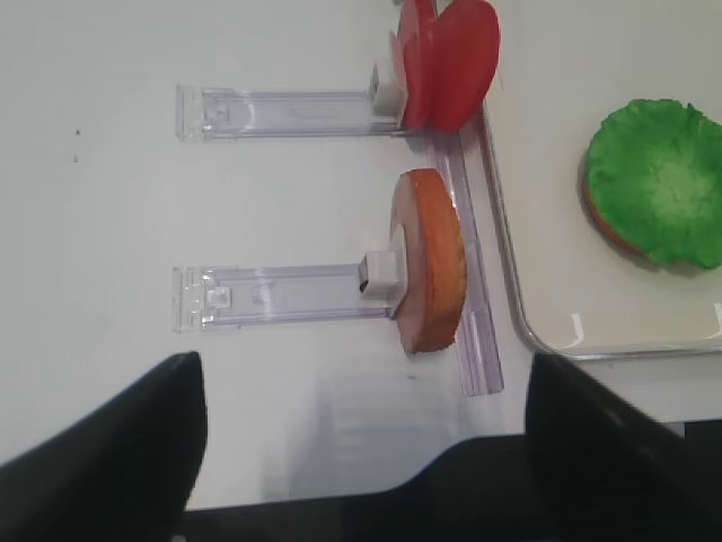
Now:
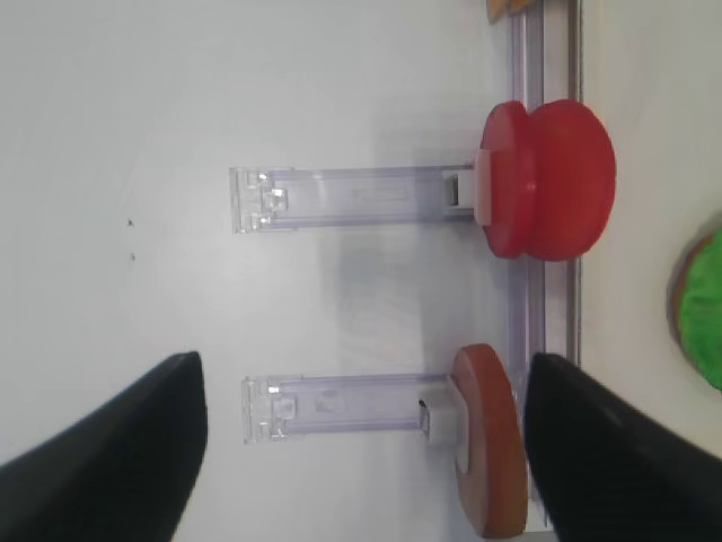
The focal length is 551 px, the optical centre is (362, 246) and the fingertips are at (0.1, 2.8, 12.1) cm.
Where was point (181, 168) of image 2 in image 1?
[131, 86]
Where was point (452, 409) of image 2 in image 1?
[390, 250]
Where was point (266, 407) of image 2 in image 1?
[199, 296]
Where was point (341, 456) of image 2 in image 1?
[280, 349]
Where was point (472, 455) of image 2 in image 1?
[410, 274]
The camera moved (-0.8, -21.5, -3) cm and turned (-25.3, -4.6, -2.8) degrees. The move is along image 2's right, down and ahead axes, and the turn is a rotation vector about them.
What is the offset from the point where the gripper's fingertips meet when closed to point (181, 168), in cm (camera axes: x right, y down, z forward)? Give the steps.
In image 1: (131, 86)
Lens distortion: small
With the camera's turn undone = (131, 86) rotated by (25.3, 4.6, 2.8) degrees = (142, -243)
Shift in y = -243 − 168 = -411 px
Pixels from centre = -243 − 246 = -489 px
Depth = (focal length × move down − pixels from centre × move ahead) ÷ shift = (551 × (-21.5) − (-489) × (-3)) ÷ (-411) = (-11846.5 − 1467) ÷ (-411) = -13313.5 ÷ (-411) = 32.4 cm
Right of the camera = (x − centre x) × depth ÷ focal length = (181 − 362) × 32.4 ÷ 551 = -10.6 cm
Down from the camera = (y − centre y) × depth ÷ focal length = (168 − 246) × 32.4 ÷ 551 = -4.6 cm
Offset = (right, down, depth) − fingertips = (-10.6, -4.6, 32.4) − (0.1, 2.8, 12.1) = (-10.7, -7.4, 20.3) cm
Between the fingers? no
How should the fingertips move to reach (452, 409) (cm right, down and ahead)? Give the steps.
In image 1: (390, 250)
Lens distortion: small
With the camera's turn undone = (390, 250) rotated by (25.3, 4.6, 2.8) degrees = (447, -8)
Shift in y = -8 − 409 = -417 px
Pixels from centre = -8 − 246 = -254 px
Depth = (focal length × move down − pixels from centre × move ahead) ÷ shift = (551 × (-21.5) − (-254) × (-3)) ÷ (-417) = (-11846.5 − 762) ÷ (-417) = -12608.5 ÷ (-417) = 30.2 cm
Right of the camera = (x − centre x) × depth ÷ focal length = (452 − 362) × 30.2 ÷ 551 = 4.9 cm
Down from the camera = (y − centre y) × depth ÷ focal length = (409 − 246) × 30.2 ÷ 551 = 8.9 cm
Offset = (right, down, depth) − fingertips = (4.9, 8.9, 30.2) − (0.1, 2.8, 12.1) = (4.8, 6.1, 18.1) cm
Between the fingers? no
